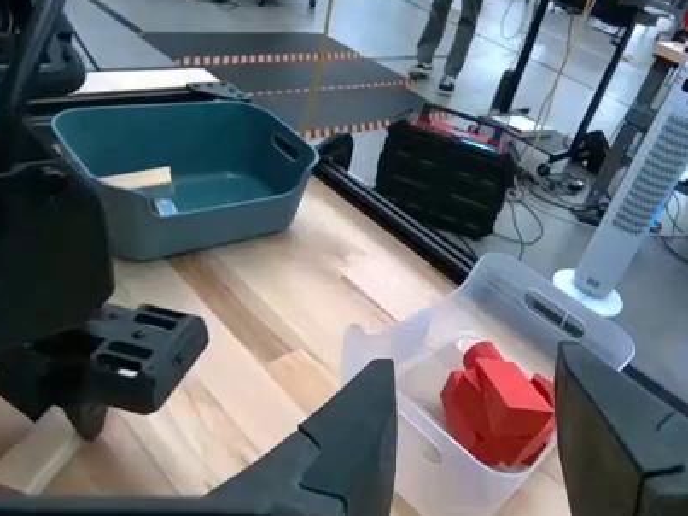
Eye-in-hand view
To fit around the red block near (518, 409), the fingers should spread 3.3 centimeters.
